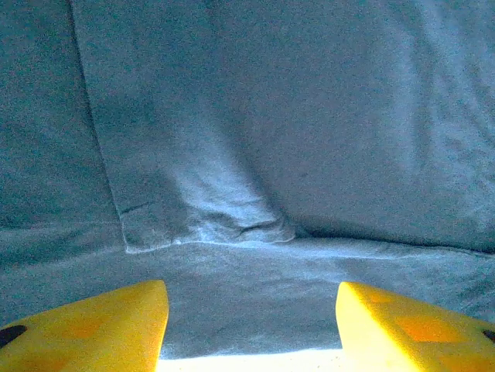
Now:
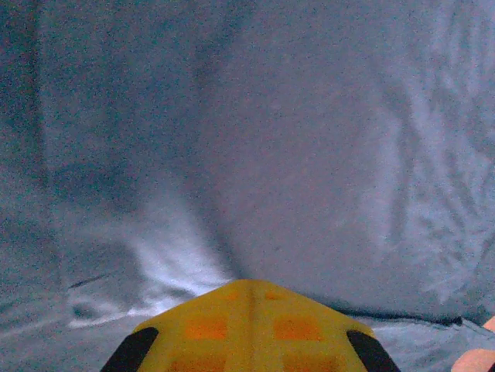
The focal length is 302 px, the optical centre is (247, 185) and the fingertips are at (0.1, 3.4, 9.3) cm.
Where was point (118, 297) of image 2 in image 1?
[163, 225]
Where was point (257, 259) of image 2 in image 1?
[285, 184]
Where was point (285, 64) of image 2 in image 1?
out of view
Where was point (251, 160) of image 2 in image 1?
[269, 86]
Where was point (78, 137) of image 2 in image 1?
[112, 72]
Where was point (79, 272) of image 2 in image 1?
[128, 200]
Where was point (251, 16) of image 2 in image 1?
out of view
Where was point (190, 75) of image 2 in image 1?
[202, 6]
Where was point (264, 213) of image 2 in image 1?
[287, 139]
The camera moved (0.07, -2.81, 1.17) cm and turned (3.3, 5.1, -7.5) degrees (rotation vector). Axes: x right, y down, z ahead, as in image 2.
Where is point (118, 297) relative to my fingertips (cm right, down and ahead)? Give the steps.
Same point in image 1: (163, 225)
Lens distortion: small
With the camera's turn undone = (163, 225) rotated by (-3.3, -5.1, 7.5) degrees = (127, 231)
Disparity in y = 231 - 297 = -66 px
Pixels from centre = 231 - 185 = 46 px
Depth = (focal length · move down - pixels from centre · move ahead) / disparity = (302 · (-2.81) - 46 · 1.17) / (-66) = (-848.62 - 53.82) / (-66) = -902.44 / (-66) = 13.7 cm
Right of the camera = (x - centre x) · depth / focal length = (118 - 247) · 13.7 / 302 = -5.9 cm
Down from the camera = (y - centre y) · depth / focal length = (297 - 185) · 13.7 / 302 = 5.1 cm
From the fingertips = (right, down, depth) - fingertips = (-5.9, 5.1, 13.7) - (0.1, 3.4, 9.3) = (-6.0, 1.7, 4.4) cm
Between the fingers? no
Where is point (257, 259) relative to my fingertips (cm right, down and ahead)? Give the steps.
Same point in image 1: (285, 184)
Lens distortion: small
With the camera's turn undone = (285, 184) rotated by (-3.3, -5.1, 7.5) degrees = (257, 205)
Disparity in y = 205 - 259 = -54 px
Pixels from centre = 205 - 185 = 20 px
Depth = (focal length · move down - pixels from centre · move ahead) / disparity = (302 · (-2.81) - 20 · 1.17) / (-54) = (-848.62 - 23.4) / (-54) = -872.02 / (-54) = 16.1 cm
Right of the camera = (x - centre x) · depth / focal length = (257 - 247) · 16.1 / 302 = 0.5 cm
Down from the camera = (y - centre y) · depth / focal length = (259 - 185) · 16.1 / 302 = 3.9 cm
From the fingertips = (right, down, depth) - fingertips = (0.5, 3.9, 16.1) - (0.1, 3.4, 9.3) = (0.4, 0.5, 6.8) cm
Between the fingers? no
